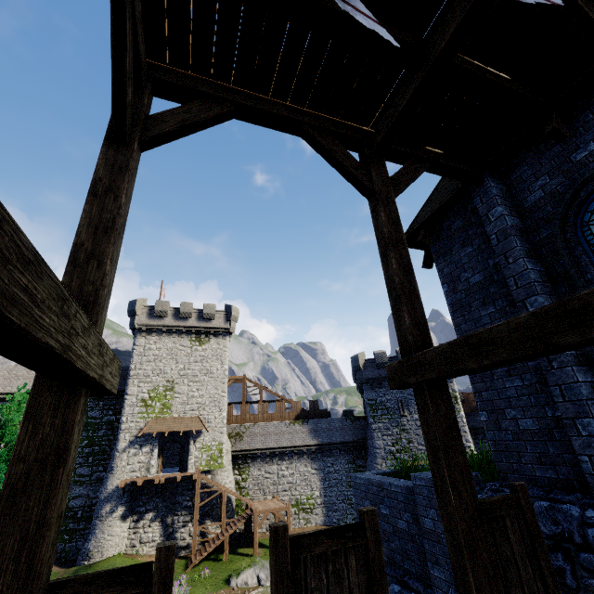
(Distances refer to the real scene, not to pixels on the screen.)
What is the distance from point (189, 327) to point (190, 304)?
2536 millimetres

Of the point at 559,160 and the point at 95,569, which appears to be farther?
the point at 95,569

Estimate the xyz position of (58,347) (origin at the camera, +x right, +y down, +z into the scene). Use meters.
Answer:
(-1.24, 0.26, 1.55)

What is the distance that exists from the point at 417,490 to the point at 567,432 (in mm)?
3050

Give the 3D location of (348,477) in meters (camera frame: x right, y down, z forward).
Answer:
(5.58, 19.54, 32.16)

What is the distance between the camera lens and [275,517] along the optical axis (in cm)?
2894

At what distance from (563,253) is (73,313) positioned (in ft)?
22.0

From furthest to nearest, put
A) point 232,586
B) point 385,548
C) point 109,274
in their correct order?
point 232,586, point 385,548, point 109,274

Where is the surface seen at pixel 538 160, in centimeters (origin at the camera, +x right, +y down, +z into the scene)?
(458, -259, 562)

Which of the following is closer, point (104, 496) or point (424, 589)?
point (424, 589)

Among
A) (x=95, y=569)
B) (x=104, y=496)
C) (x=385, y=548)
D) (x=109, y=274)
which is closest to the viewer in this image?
(x=109, y=274)

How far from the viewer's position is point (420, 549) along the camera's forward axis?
6.44 m

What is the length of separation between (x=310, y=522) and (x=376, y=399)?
46.2ft

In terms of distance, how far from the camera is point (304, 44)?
13.9ft

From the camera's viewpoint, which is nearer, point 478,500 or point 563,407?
point 478,500

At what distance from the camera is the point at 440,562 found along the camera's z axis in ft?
18.5

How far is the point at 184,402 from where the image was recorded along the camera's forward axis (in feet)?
99.9

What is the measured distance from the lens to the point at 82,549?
946 inches

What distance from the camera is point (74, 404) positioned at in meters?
2.34

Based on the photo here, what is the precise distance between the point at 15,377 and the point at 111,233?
121 feet

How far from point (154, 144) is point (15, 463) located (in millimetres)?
3691

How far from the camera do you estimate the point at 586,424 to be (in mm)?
4305

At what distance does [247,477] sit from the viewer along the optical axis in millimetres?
31453
